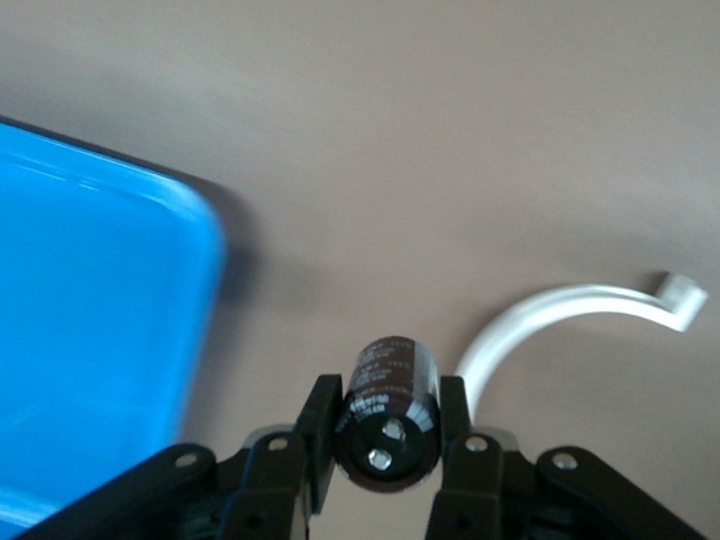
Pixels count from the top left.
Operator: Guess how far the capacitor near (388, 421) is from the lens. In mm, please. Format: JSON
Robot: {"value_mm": 129}
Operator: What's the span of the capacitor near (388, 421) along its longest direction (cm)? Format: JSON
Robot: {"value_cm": 4.5}
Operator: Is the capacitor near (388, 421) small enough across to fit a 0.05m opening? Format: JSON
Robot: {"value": true}
